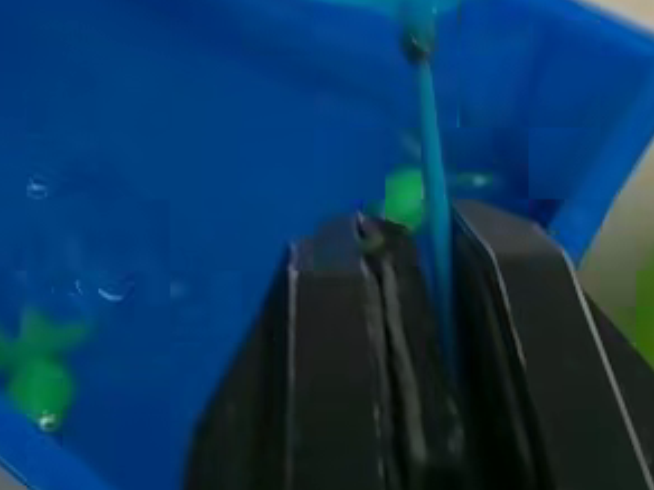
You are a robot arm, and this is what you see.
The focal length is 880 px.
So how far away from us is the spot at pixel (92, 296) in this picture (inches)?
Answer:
10in
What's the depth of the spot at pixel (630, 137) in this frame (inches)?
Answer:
9in
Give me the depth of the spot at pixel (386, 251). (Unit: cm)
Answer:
8cm
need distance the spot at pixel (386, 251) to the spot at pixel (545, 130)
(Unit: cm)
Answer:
21cm
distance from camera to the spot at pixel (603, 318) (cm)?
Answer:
7cm
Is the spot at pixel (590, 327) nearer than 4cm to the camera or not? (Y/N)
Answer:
N
